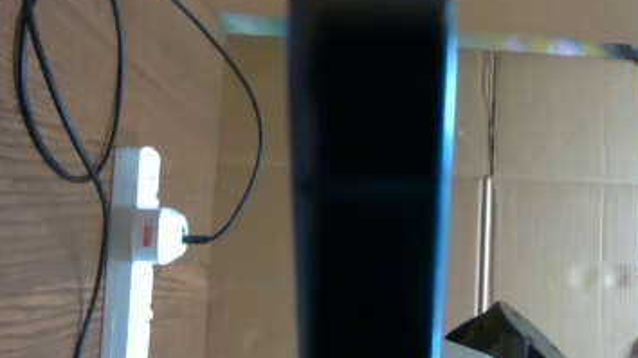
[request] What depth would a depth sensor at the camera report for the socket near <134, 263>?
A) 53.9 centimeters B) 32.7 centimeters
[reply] A)
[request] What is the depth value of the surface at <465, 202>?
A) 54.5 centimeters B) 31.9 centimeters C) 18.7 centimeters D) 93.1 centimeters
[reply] D)
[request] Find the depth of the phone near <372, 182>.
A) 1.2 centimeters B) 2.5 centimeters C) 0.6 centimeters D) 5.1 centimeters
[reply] D)
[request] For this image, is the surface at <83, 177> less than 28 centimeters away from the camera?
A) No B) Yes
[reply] A)
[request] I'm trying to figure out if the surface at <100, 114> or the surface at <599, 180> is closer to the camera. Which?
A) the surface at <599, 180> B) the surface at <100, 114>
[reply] B)
